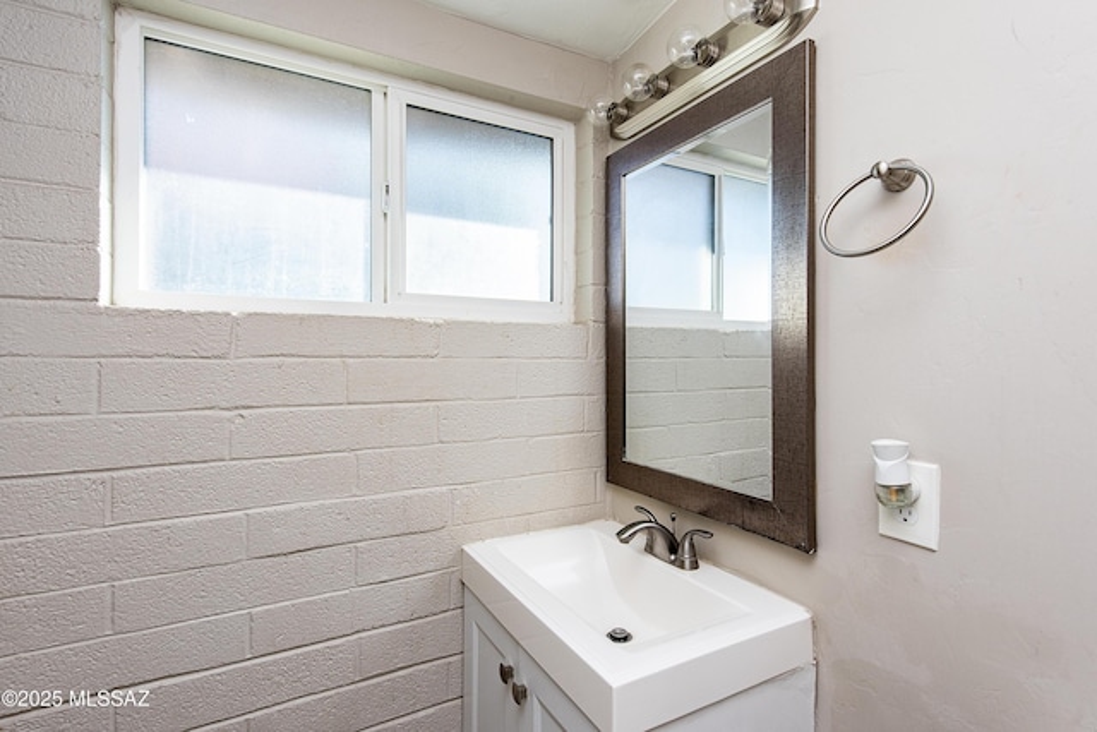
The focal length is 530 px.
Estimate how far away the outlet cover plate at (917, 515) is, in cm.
86.6
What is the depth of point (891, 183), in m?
0.859
